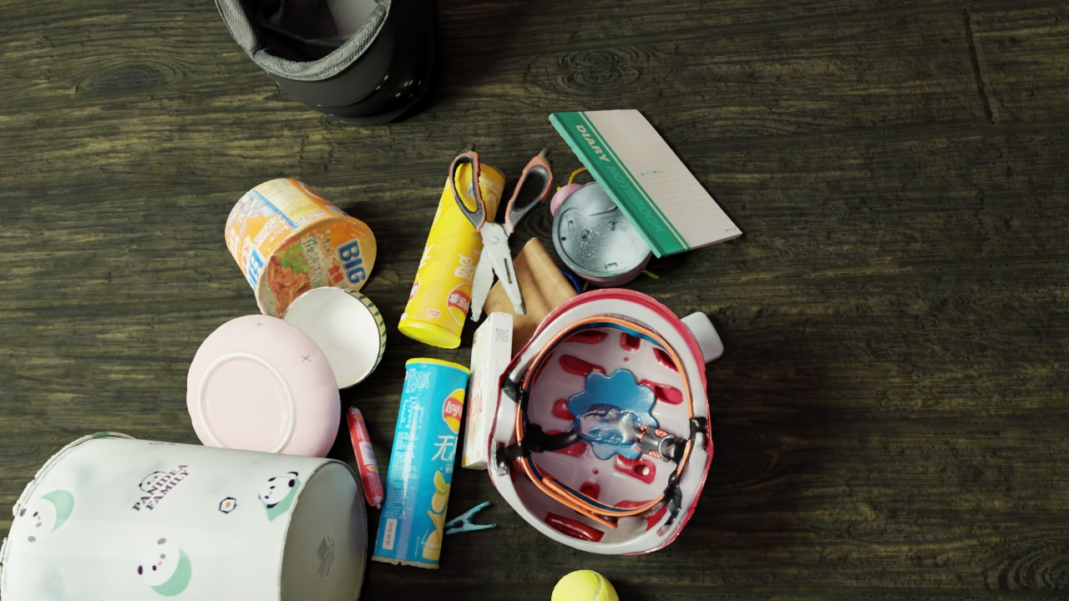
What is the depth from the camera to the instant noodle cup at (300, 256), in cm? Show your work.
Opposite edges: (239, 268), (367, 225)
Real span across the view ≈ 15.7 cm
Span in pixels = √((367 − 239)² + (268 − 225)²) = 135 px
Focal length ≈ 770 px
Distance = focal length × real span / span in pixels = 770 × 15.7 / 135 = 89.5 cm
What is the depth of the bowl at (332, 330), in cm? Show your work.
Opposite edges: (308, 290), (373, 371)
Real span across the view ≈ 11.8 cm
Span in pixels = √((373 − 308)² + (371 − 290)²) = 104 px
Distance = focal length × real span / span in pixels = 770 × 11.8 / 104 = 87.4 cm
